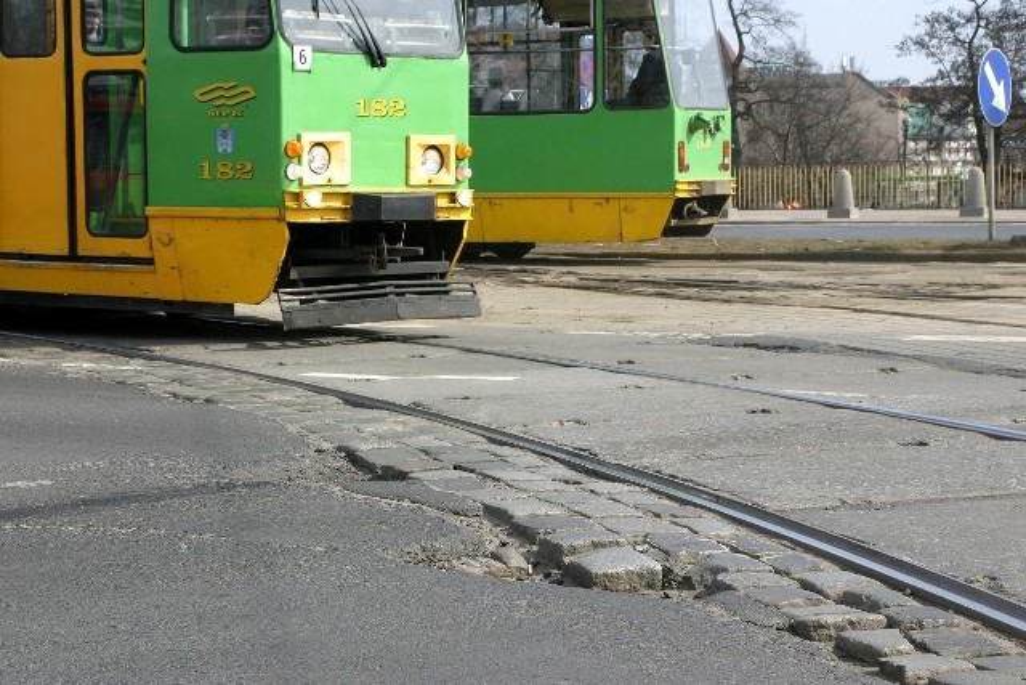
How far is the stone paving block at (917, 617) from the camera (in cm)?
713.7
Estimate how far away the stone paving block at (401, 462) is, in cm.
1088.1
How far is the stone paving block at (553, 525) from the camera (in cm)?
898.9
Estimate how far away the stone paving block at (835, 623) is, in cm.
708.6
